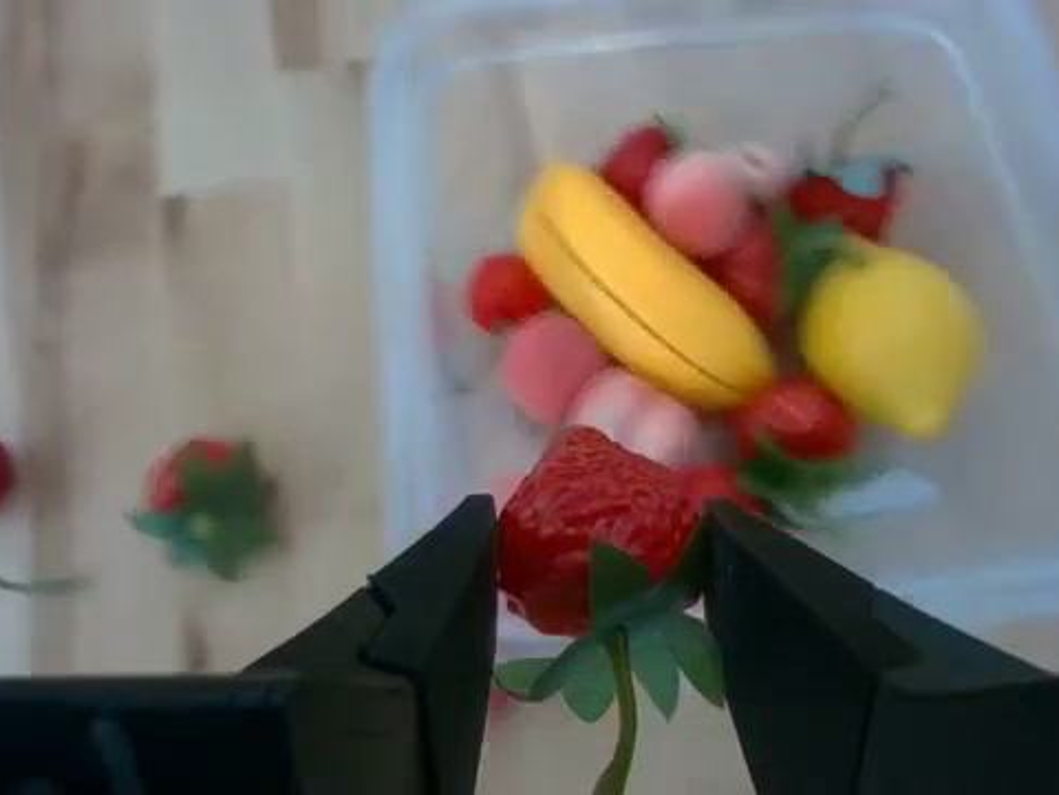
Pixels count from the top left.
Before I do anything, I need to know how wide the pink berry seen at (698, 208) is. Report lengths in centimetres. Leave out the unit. 2.6
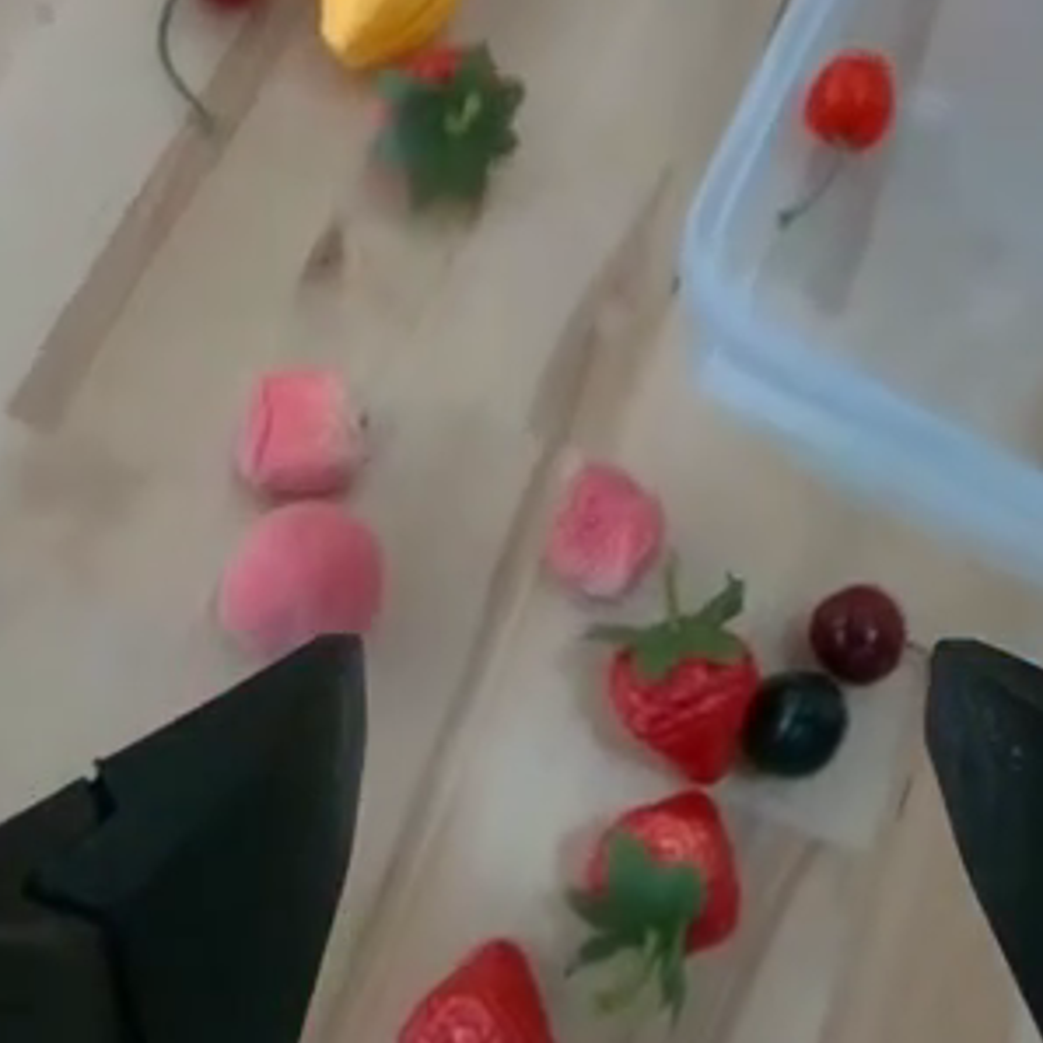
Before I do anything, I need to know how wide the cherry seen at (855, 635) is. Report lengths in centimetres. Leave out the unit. 2.1
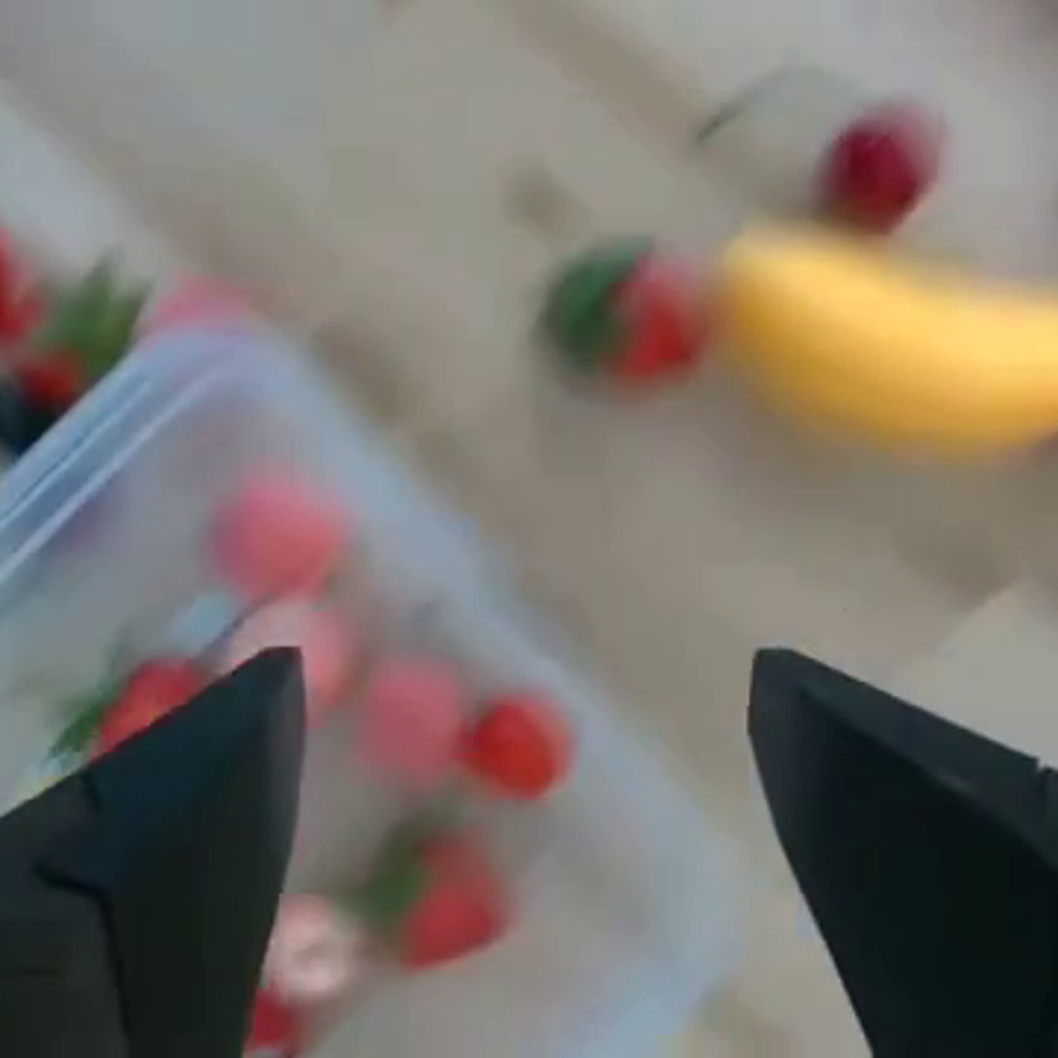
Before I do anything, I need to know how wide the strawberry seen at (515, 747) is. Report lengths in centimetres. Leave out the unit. 2.5
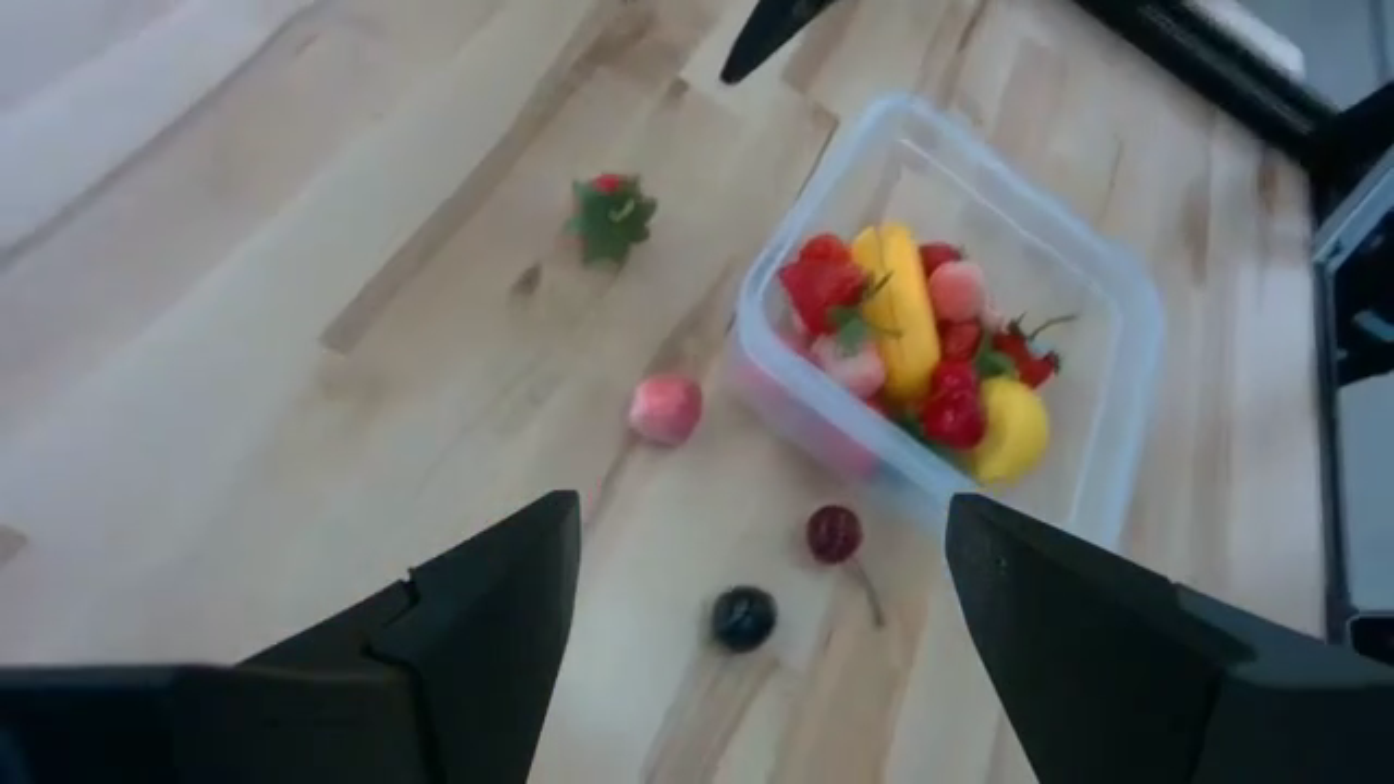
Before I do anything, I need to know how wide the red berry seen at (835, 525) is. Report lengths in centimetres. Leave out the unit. 2.1
